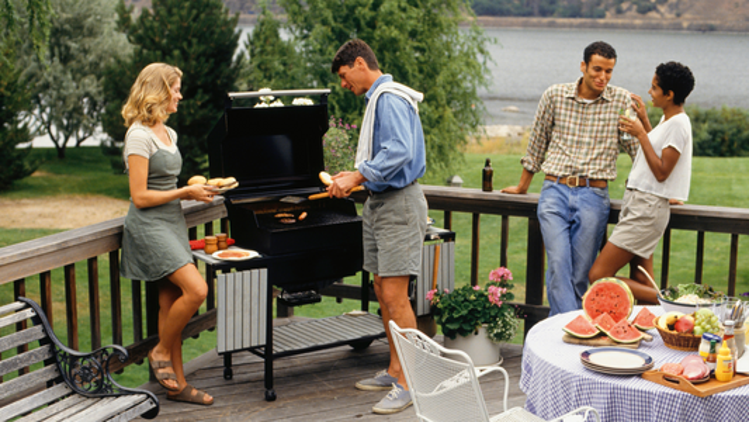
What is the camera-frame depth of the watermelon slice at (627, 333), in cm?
312.1
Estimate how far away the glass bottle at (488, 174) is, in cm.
504.3
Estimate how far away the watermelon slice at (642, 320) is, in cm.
326.4
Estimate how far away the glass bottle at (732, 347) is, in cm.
276.8
